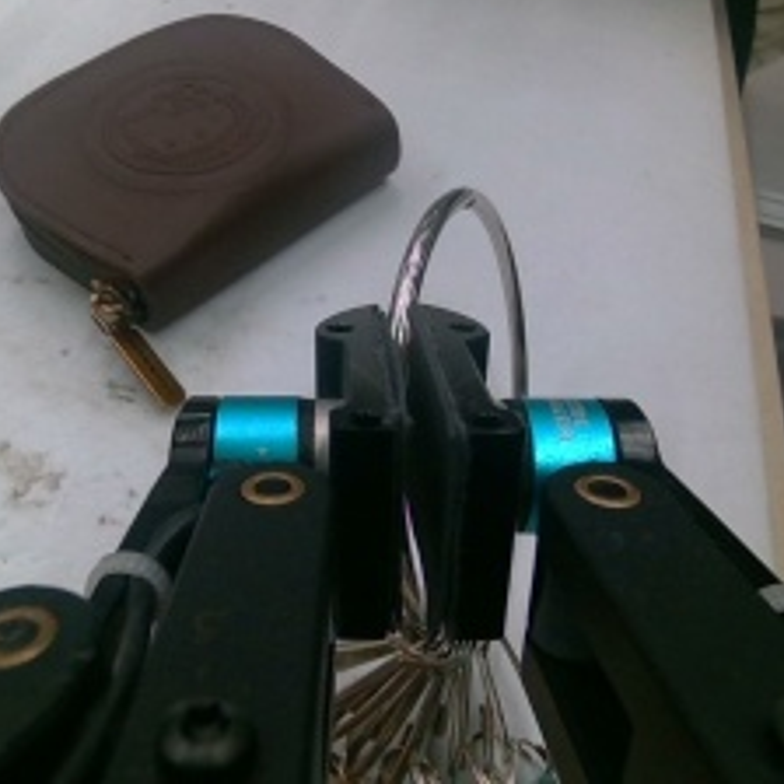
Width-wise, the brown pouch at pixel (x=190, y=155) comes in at 105 mm.
